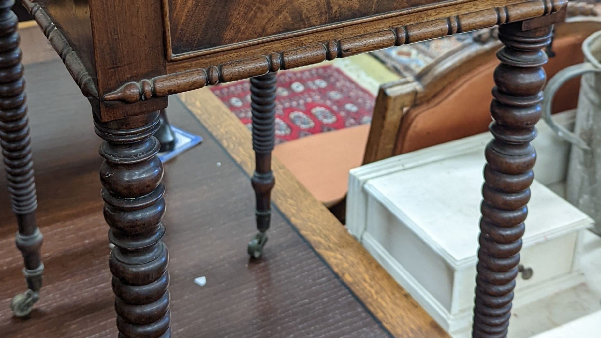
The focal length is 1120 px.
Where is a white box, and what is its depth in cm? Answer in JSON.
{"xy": [448, 229], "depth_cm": 135.8}
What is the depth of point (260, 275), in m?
1.287
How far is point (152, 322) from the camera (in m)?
0.811
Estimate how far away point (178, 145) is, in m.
1.546
